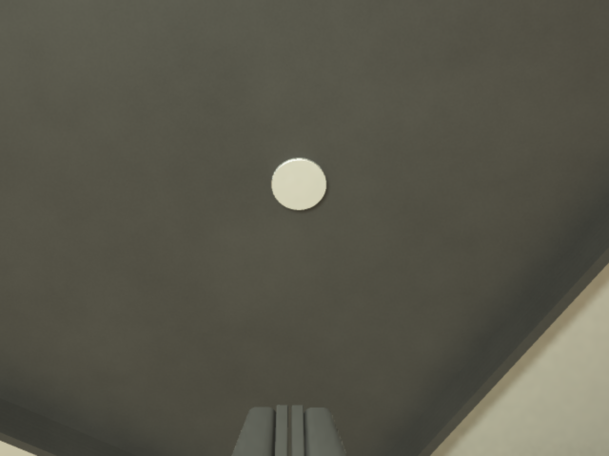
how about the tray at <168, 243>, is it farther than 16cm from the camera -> Yep
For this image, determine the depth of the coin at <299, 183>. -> 24.6cm
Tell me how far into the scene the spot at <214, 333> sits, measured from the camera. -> 27.8cm
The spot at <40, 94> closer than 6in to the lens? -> Nope
